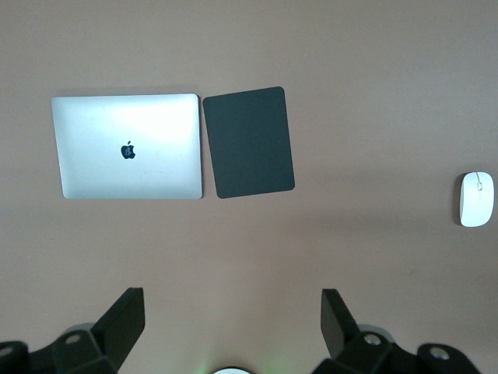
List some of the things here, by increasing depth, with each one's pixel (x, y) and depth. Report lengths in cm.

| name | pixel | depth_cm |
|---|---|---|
| white computer mouse | [477, 193] | 59.0 |
| black mouse pad | [248, 135] | 61.1 |
| silver laptop | [144, 146] | 61.7 |

